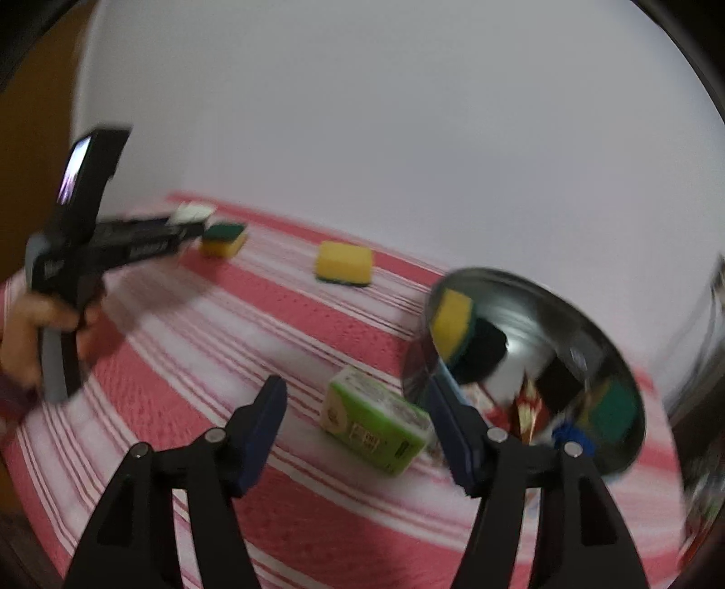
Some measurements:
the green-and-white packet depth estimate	6 in.
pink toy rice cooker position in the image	Not in view.
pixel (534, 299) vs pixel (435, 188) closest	Pixel (534, 299).
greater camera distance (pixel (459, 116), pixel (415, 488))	Pixel (459, 116).
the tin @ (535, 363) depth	11 in.
